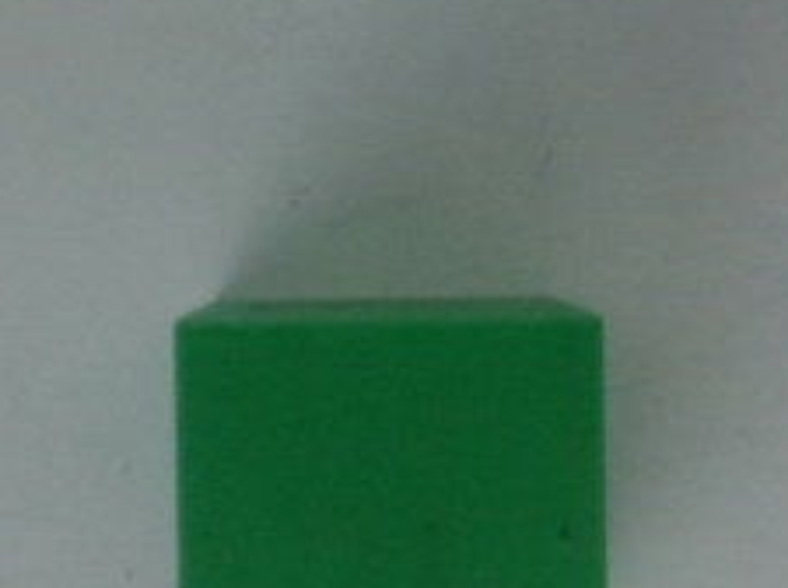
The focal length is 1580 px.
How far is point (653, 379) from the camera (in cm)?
23.1
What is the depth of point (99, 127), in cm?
22.8
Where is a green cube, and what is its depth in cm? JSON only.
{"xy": [390, 421], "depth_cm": 18.3}
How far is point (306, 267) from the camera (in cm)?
23.0
